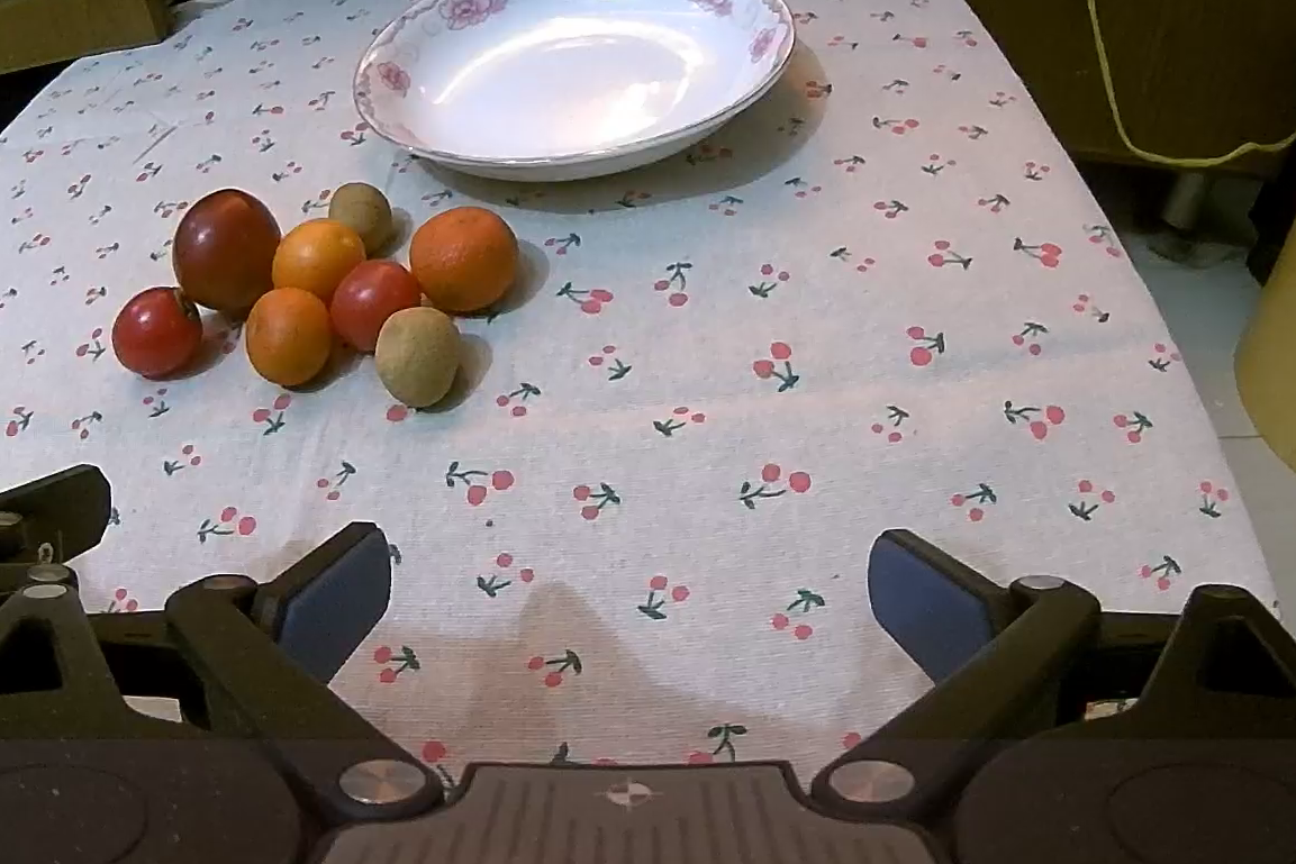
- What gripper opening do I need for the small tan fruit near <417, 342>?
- about 0.025 meters
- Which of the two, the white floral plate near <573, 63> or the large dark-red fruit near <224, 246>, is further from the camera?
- the white floral plate
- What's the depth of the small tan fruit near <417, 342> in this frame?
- about 0.238 meters
